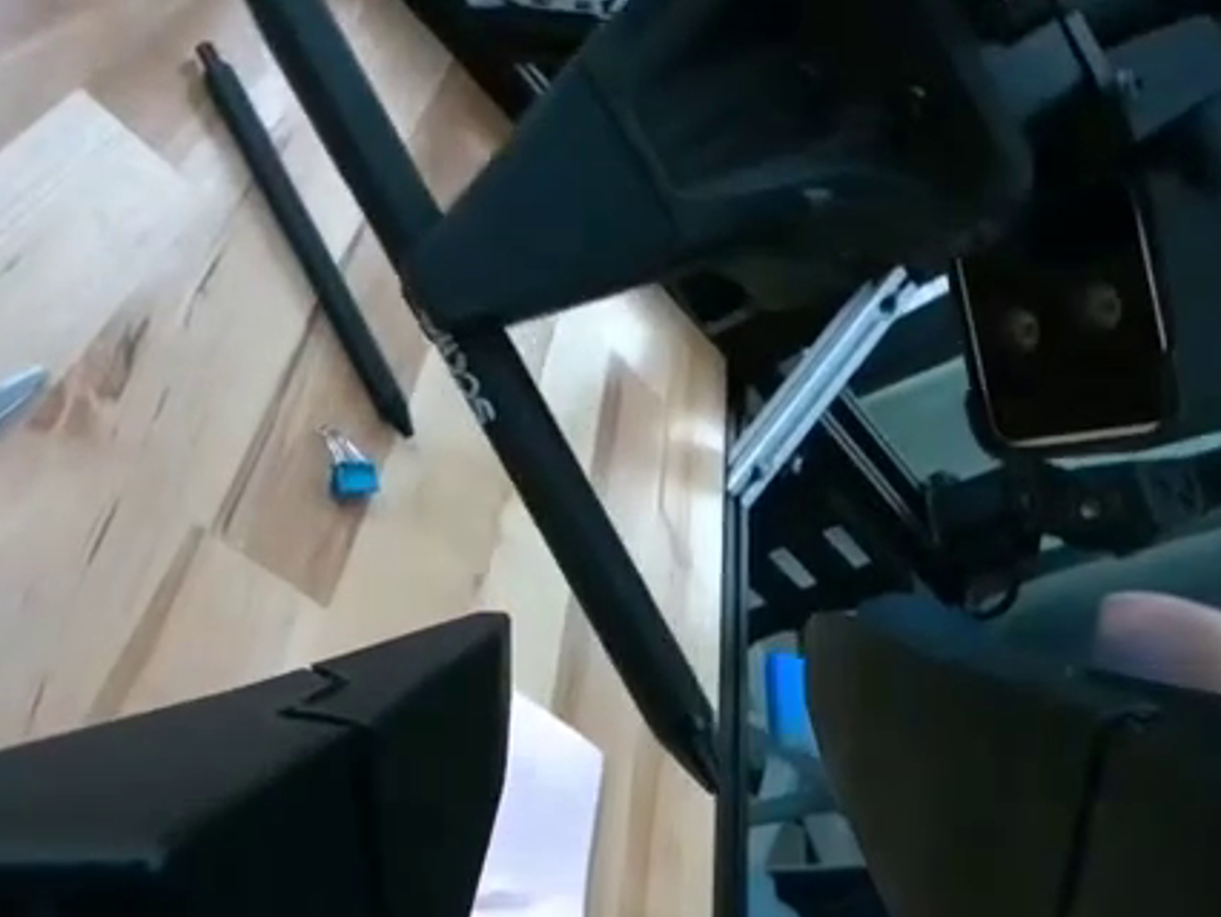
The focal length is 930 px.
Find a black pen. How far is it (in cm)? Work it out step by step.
Pixel: (242, 118)
Opposite edges: (202, 44), (408, 437)
Size in the image = sqrt((408 - 202)^2 + (437 - 44)^2) = 444 px
True size: about 14.6 cm
Depth = focal length * true size / size in the image = 930 * 14.6 / 444 = 30.6 cm
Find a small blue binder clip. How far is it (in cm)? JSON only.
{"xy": [348, 465], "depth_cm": 27.6}
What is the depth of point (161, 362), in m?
0.25
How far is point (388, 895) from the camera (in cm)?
6.7
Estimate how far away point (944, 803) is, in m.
0.08
